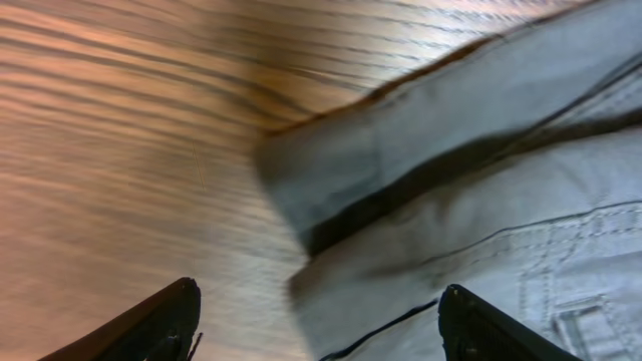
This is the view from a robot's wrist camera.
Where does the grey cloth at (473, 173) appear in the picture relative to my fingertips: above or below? Above
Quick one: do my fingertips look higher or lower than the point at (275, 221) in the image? Lower
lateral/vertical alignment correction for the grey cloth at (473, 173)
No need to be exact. Right by 0.06 m, up by 0.02 m
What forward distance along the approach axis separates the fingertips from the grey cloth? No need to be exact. 0.05 m
